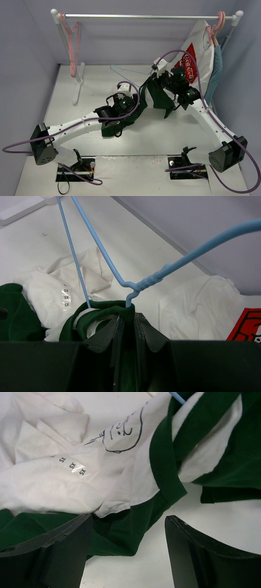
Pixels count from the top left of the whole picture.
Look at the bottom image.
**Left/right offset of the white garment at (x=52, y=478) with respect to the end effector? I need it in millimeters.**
From here, 124 mm left.

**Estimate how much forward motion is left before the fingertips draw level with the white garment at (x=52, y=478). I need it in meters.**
0.113 m ahead.

